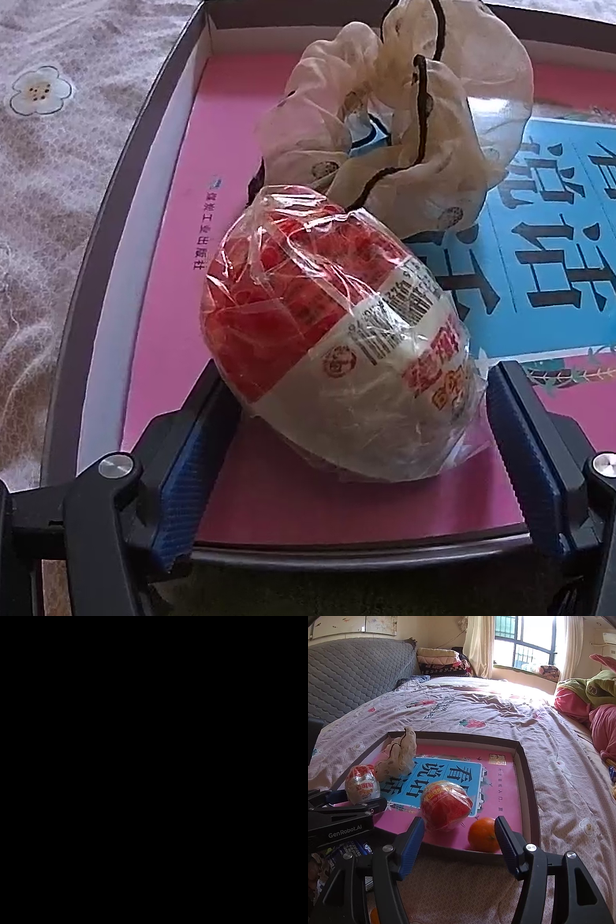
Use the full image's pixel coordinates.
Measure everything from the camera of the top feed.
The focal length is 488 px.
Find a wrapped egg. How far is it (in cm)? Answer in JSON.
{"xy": [336, 333], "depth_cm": 8.6}
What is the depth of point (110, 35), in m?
0.218
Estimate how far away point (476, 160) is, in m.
0.138
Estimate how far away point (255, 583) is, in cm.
9.7
